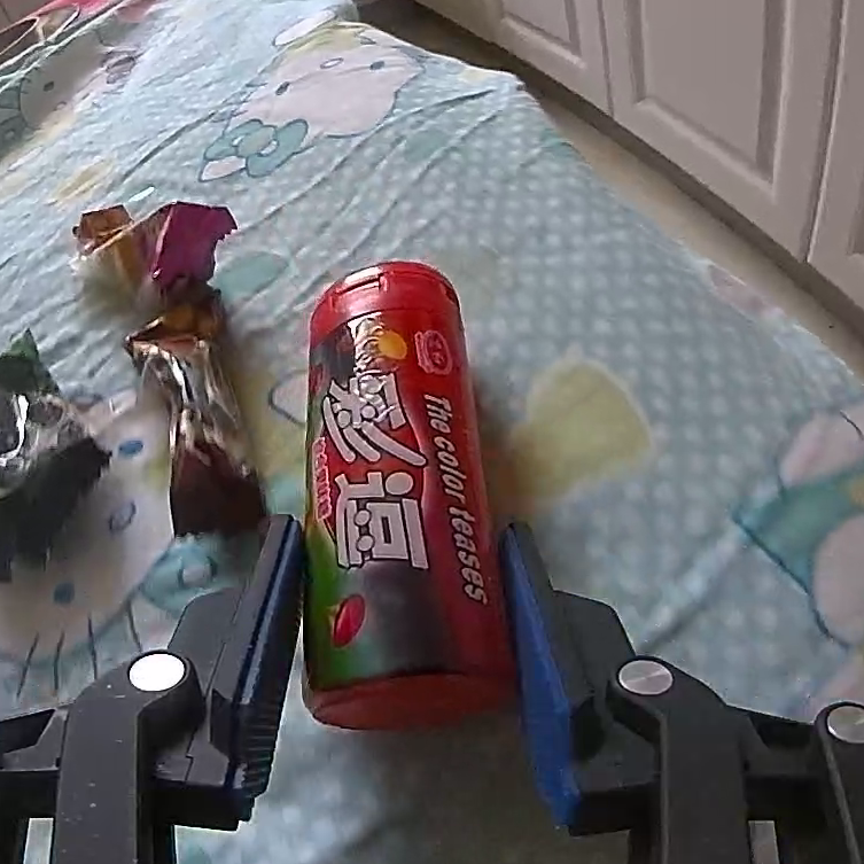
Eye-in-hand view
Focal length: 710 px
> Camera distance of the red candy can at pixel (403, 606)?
roughly 101mm
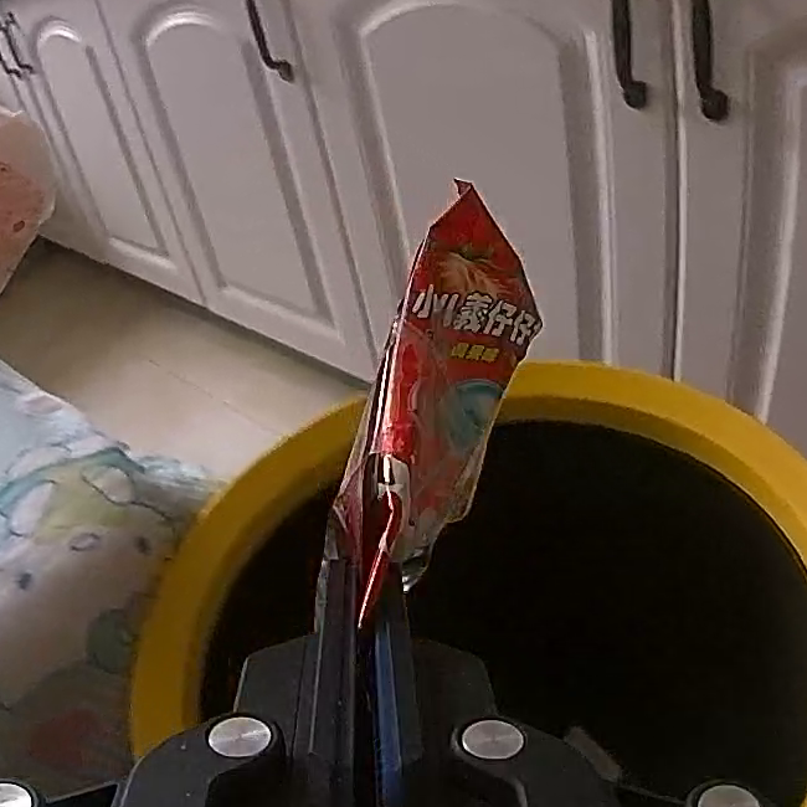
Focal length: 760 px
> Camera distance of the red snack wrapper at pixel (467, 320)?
roughly 146mm
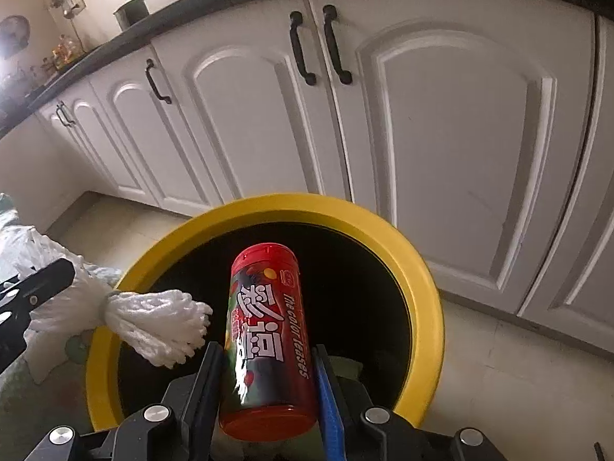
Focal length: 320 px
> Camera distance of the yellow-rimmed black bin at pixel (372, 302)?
roughly 277mm
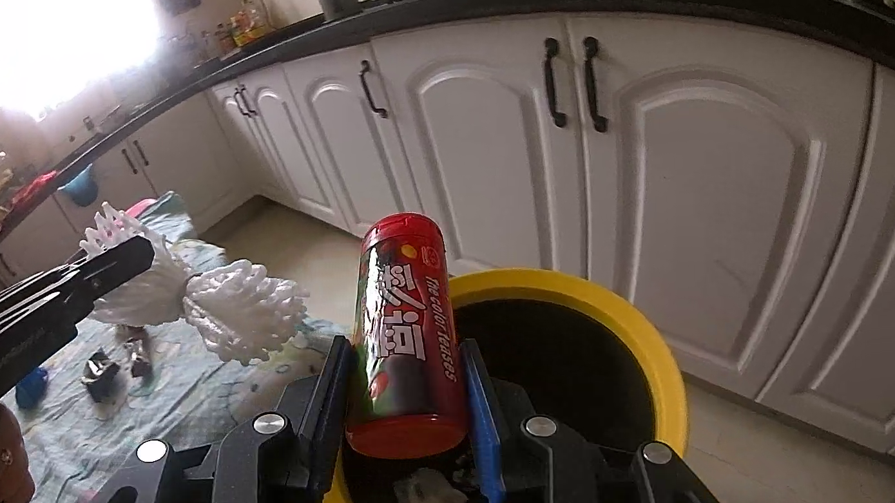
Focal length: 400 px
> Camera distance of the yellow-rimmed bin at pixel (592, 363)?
roughly 311mm
